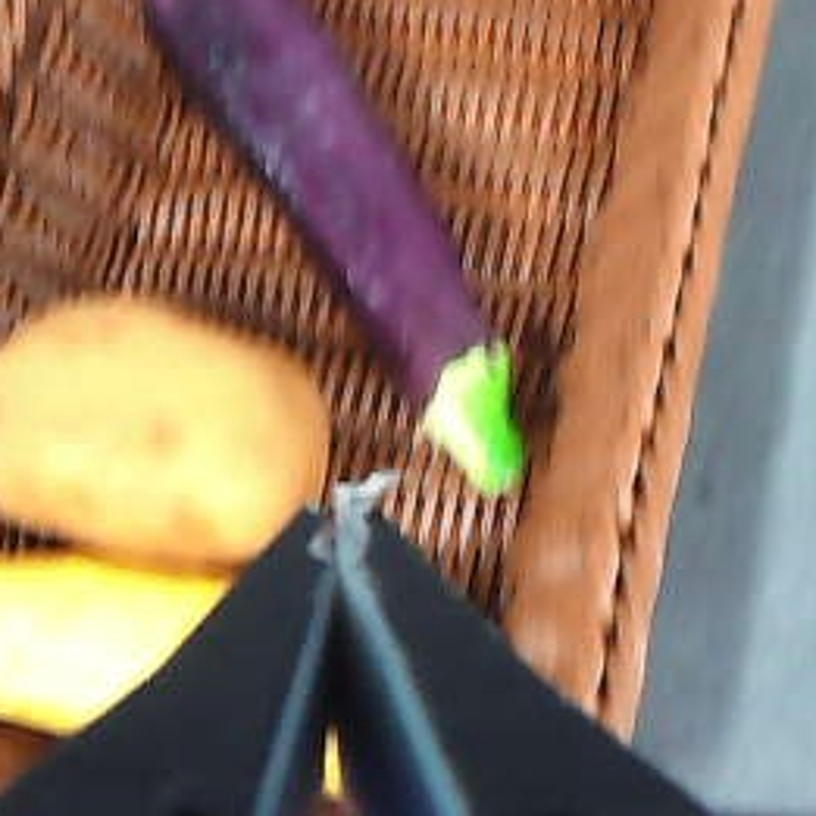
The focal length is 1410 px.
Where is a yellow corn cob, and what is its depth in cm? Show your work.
Location: (54, 636)
Edge pixels: (40, 733), (73, 551)
Size in the image = sqrt((73 - 40)^2 + (733 - 551)^2) = 185 px
Actual size ≈ 4.0 cm
Distance from the camera = focal length * actual size / size in the image = 1410 * 4.0 / 185 = 30.5 cm
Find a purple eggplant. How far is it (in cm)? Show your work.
Location: (326, 167)
Edge pixels: (309, 245), (415, 173)
Size in the image = sqrt((415 - 309)^2 + (245 - 173)^2) = 128 px
Actual size ≈ 3.2 cm
Distance from the camera = focal length * actual size / size in the image = 1410 * 3.2 / 128 = 35.2 cm
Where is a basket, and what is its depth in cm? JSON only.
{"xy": [705, 207], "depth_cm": 31.2}
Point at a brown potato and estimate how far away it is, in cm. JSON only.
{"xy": [145, 429], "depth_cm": 31.1}
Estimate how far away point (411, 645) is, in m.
0.099
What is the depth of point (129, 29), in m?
0.393
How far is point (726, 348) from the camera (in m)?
0.365
